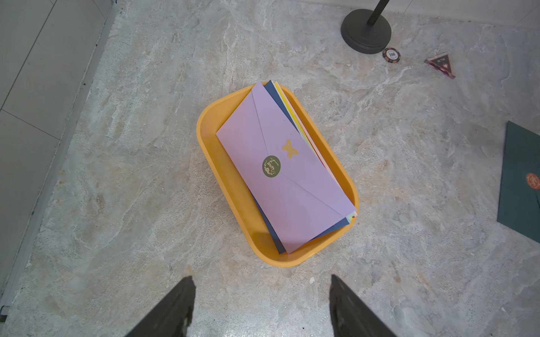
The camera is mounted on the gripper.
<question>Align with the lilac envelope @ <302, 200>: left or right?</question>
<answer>Measured against the claw, the lilac envelope lies right.</answer>
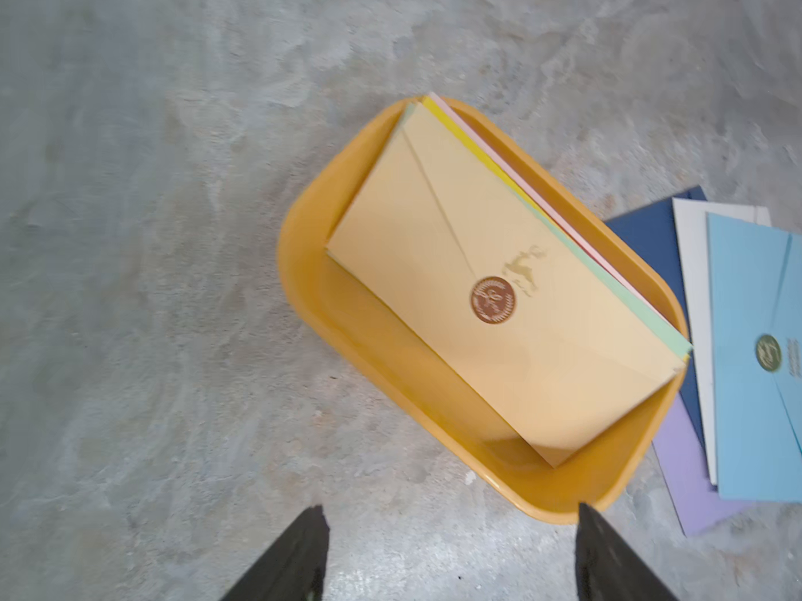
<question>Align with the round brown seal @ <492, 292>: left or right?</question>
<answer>Measured against the claw, the round brown seal @ <492, 292> lies right.</answer>
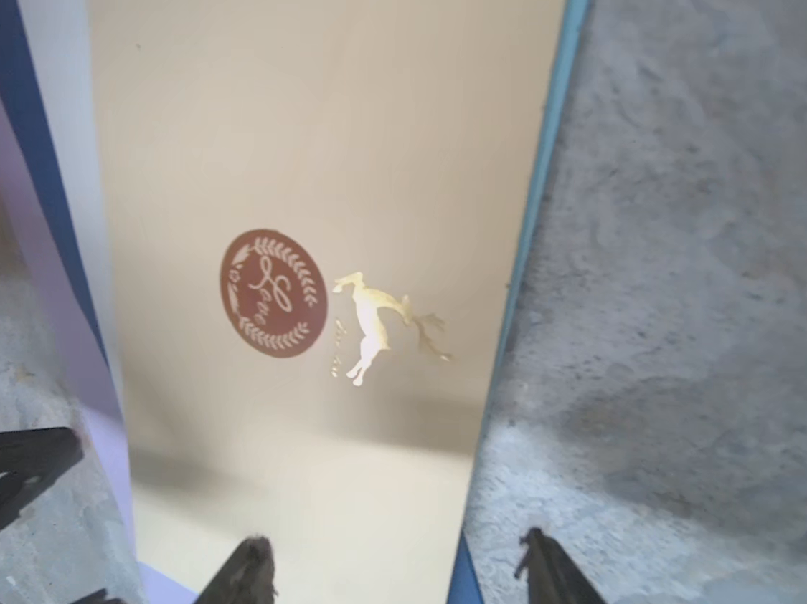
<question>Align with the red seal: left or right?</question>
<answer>Measured against the claw, the red seal lies left.</answer>
